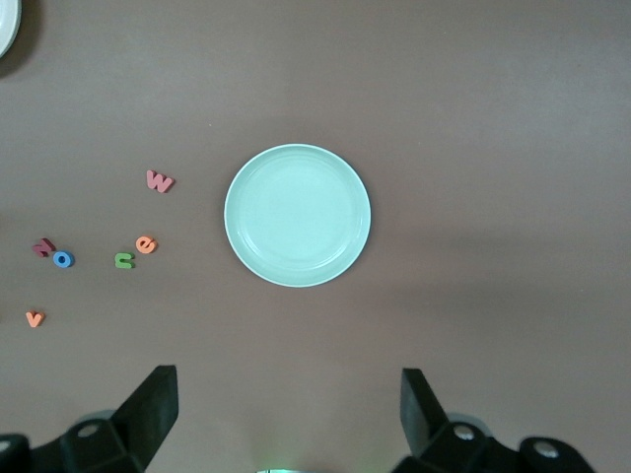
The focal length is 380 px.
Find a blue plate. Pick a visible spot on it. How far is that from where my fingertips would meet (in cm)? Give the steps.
Where the fingertips would meet: at (292, 376), depth: about 16.4 cm
Blue plate: at (297, 212), depth: about 53.6 cm
Ahead = object depth - fingertip depth = 53.6 - 16.4 = 37.2 cm
Right of the fingertips: about -1.8 cm
Down from the fingertips: about -9.6 cm
Straight-line distance = sqrt(ahead^2 + right^2 + down^2) = sqrt(37.2^2 + (-1.8)^2 + (-9.6)^2) = 38.5 cm
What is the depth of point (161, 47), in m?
0.49
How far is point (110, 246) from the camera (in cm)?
55.9
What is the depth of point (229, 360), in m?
0.60
